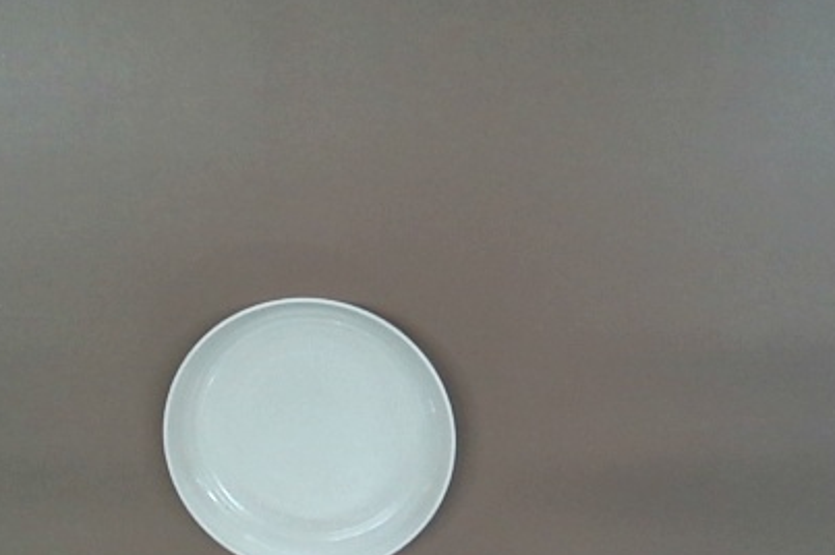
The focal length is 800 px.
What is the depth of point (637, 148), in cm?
50.7
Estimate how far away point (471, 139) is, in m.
0.51
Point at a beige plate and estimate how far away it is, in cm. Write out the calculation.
Location: (311, 437)
Edges: (162, 437), (456, 437)
Apparent size = 456 - 162 = 294 px
Actual size: about 20.0 cm
Depth = focal length * actual size / apparent size = 800 * 20.0 / 294 = 54.4 cm
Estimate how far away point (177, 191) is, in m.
0.53
